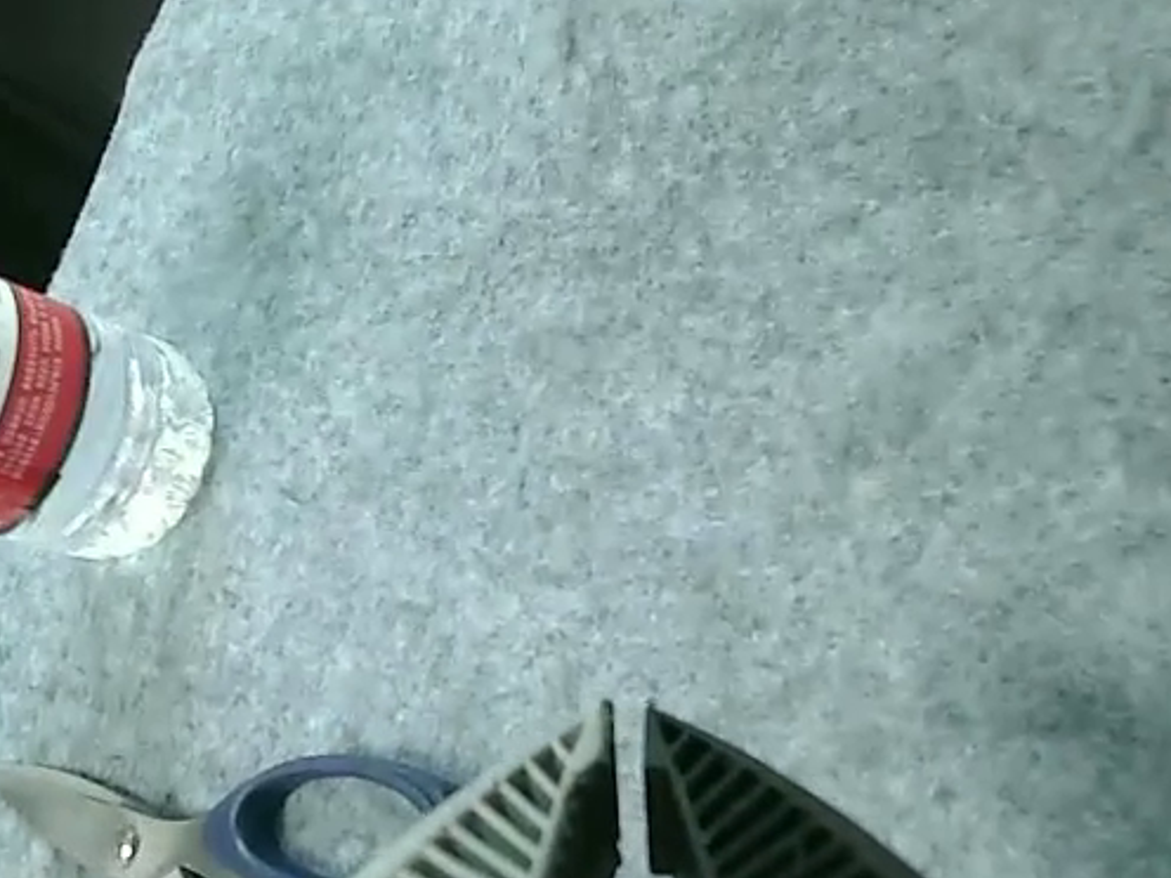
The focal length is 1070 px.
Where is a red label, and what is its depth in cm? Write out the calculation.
Pixel: (31, 352)
Edges: (30, 291), (30, 510)
Size in pixels = 510 - 291 = 219 px
Actual size ≈ 4.8 cm
Depth = focal length · actual size / size in pixels = 1070 · 4.8 / 219 = 23.5 cm
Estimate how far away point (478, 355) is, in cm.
20.8
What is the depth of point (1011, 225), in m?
0.163
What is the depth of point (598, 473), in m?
0.187
